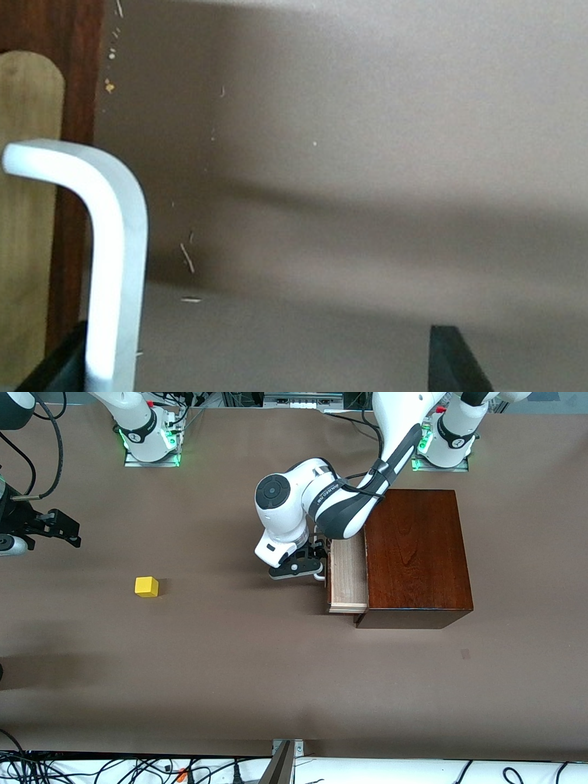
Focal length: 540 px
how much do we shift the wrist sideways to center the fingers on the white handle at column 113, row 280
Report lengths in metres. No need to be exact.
left: 0.03 meters

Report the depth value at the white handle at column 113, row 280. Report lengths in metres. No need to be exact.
0.13 meters

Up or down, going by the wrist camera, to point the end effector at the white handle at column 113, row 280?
up

